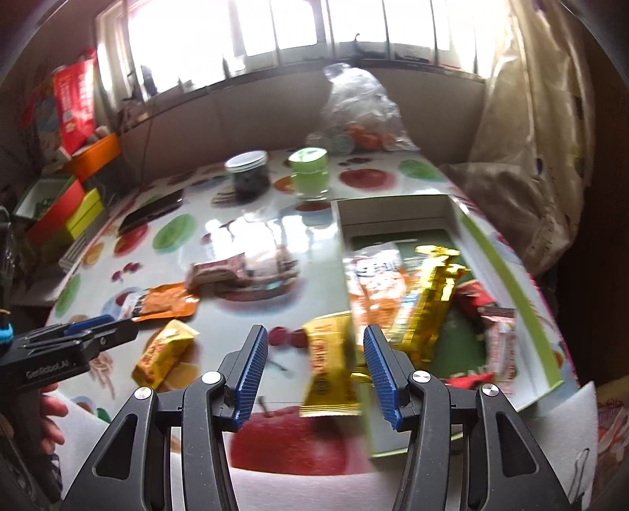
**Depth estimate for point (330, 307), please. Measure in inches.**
8.2 inches

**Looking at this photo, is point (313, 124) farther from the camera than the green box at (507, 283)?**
Yes

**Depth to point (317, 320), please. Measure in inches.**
7.5 inches

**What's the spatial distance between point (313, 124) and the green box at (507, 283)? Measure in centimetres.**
56.1 centimetres

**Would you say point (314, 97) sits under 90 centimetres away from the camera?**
Yes

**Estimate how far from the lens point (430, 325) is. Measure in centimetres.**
15.1 centimetres

